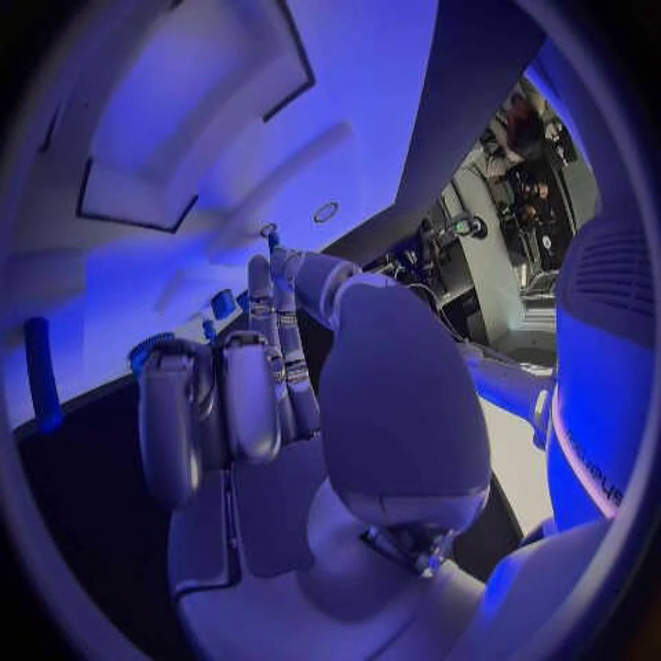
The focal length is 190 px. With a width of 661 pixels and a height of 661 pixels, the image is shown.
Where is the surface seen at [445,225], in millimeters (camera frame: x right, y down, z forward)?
(868, -610, 1092)

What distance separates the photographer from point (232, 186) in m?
0.073

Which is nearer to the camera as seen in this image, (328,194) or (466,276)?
(328,194)

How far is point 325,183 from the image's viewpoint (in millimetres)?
112

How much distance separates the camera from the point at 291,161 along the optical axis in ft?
0.263

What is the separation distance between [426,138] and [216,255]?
0.606 feet

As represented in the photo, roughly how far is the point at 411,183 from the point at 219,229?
21.2 cm

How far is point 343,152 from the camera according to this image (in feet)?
0.305

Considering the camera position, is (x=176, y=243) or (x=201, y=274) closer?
(x=176, y=243)

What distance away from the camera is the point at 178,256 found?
8.9cm

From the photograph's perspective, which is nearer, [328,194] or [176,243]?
[176,243]

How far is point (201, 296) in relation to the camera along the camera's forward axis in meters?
0.147

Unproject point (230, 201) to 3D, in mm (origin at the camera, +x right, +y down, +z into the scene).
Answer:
(-51, -55, 82)

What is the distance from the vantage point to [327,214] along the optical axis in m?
0.152

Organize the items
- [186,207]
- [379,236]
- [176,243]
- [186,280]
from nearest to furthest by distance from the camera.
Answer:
[186,207], [176,243], [186,280], [379,236]

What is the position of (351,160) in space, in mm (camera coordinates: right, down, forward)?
(17, -92, 104)

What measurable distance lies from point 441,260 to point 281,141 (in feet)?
5.077

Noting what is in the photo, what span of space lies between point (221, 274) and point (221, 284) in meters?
0.015

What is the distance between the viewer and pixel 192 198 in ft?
0.163

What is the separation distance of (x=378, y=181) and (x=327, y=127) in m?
0.093

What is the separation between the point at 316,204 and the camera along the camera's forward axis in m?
0.128

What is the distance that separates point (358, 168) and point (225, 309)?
0.494ft

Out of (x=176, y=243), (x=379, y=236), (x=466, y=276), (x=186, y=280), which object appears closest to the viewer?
(x=176, y=243)
